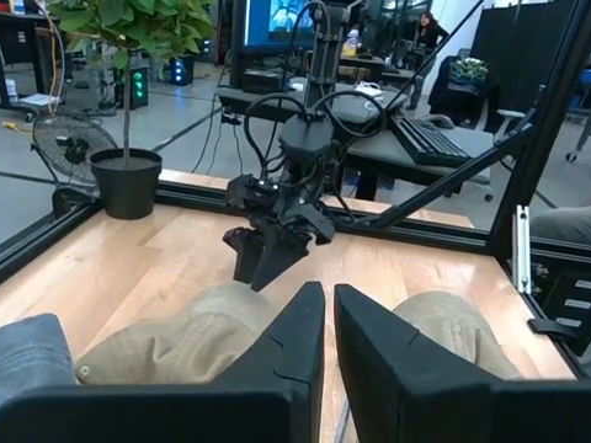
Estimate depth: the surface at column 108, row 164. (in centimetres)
approx. 69.8 centimetres
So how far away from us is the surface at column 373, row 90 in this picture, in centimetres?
approx. 142.7 centimetres
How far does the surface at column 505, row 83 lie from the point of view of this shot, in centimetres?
approx. 339.9 centimetres
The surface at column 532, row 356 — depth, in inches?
approx. 20.0 inches
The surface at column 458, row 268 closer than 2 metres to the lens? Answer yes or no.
yes
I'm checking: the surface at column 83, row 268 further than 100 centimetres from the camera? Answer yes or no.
no
